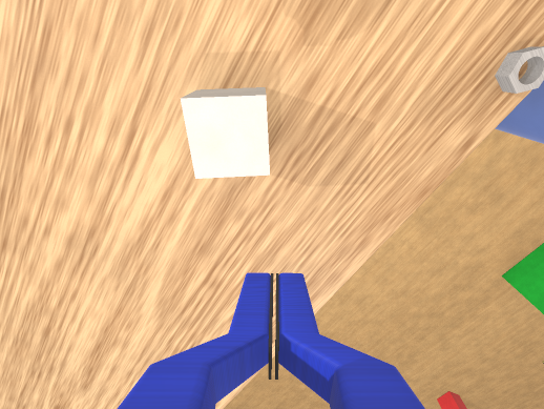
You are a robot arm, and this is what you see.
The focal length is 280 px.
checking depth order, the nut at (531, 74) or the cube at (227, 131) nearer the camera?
The cube, by the look of it.

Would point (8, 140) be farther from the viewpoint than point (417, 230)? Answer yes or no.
no

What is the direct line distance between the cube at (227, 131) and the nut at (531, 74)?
Best guess: 21.8 centimetres.

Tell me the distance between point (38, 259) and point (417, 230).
approx 111.3 centimetres

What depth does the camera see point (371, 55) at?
Estimated at 19.5 centimetres.

